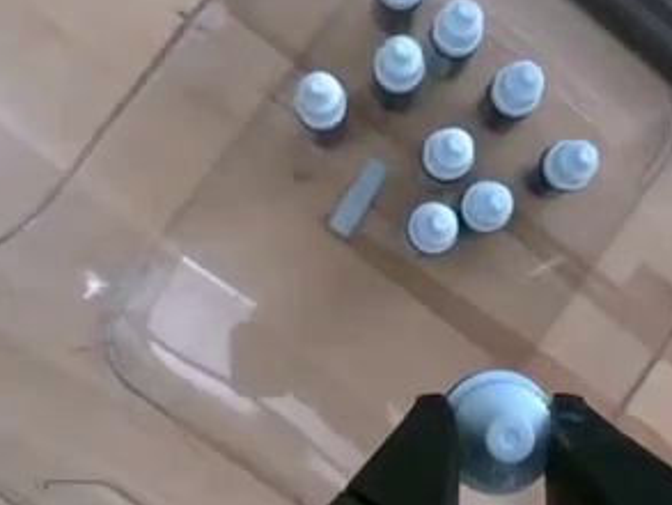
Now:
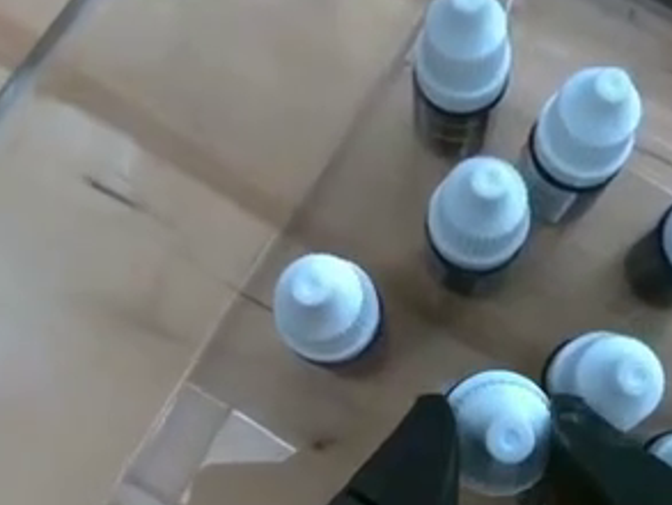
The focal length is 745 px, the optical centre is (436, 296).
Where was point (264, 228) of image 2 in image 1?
[284, 59]
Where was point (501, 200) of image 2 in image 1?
[409, 57]
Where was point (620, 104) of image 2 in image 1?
[472, 19]
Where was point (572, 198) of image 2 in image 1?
[447, 63]
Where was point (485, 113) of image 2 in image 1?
[410, 12]
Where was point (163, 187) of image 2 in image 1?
[228, 25]
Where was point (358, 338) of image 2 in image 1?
[333, 114]
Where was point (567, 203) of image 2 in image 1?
[445, 65]
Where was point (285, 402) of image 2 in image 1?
[285, 153]
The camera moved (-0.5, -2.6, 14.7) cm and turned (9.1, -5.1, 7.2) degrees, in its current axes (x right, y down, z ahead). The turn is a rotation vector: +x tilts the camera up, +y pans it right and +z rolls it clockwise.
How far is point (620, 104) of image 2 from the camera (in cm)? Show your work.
Same point in image 1: (472, 19)
Lens distortion: small
Corrected for the turn = (472, 19) rotated by (-9.1, 5.1, -7.2) degrees = (509, 139)
Parallax in x = 509 - 620 = -111 px
Pixels from centre = 509 - 436 = 73 px
Depth = (focal length × move right - pixels from centre × move ahead) / parallax = (745 × (-0.5) - 73 × 14.7) / (-111) = (-372.5 - 1073.1) / (-111) = -1445.6 / (-111) = 13.0 cm
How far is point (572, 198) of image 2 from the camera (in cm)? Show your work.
Same point in image 1: (447, 63)
Lens distortion: small
Corrected for the turn = (447, 63) rotated by (-9.1, 5.1, -7.2) degrees = (491, 183)
Parallax in x = 491 - 572 = -81 px
Pixels from centre = 491 - 436 = 55 px
Depth = (focal length × move right - pixels from centre × move ahead) / parallax = (745 × (-0.5) - 55 × 14.7) / (-81) = (-372.5 - 808.5) / (-81) = -1181 / (-81) = 14.6 cm
